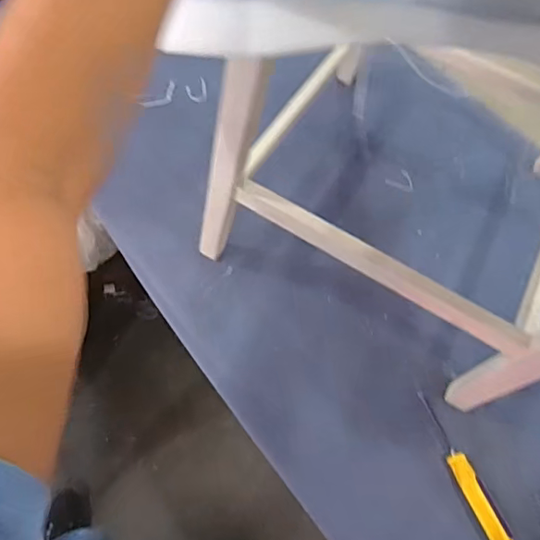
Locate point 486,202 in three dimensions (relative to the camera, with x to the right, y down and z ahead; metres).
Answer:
(0.367, -0.120, 0.968)

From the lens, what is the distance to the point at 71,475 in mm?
1336

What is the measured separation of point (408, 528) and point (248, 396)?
10.67 inches

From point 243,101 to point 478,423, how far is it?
0.570 m

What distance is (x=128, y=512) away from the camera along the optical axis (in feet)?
4.198

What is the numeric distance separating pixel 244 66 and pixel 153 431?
3.809 feet

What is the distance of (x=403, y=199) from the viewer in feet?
3.124

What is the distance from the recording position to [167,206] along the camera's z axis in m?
0.884

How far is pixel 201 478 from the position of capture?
1.417m

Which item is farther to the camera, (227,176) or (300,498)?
(300,498)

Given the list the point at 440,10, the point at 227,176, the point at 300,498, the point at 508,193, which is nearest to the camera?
the point at 440,10

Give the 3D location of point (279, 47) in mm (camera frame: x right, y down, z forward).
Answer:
(5, -166, 386)

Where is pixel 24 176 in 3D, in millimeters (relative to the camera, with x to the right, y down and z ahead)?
(-98, -37, 193)

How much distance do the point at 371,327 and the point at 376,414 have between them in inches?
5.04

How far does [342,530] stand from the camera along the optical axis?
754 millimetres

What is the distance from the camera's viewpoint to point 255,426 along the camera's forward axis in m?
0.778

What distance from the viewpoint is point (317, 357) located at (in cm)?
82.4

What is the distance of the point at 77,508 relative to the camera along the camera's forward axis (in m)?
1.310

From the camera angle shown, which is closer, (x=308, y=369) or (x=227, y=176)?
(x=227, y=176)

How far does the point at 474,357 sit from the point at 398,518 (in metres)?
0.255

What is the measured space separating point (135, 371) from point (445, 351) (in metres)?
0.889

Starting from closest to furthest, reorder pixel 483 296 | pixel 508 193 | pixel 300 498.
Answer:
pixel 300 498, pixel 483 296, pixel 508 193

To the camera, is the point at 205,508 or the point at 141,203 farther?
the point at 205,508
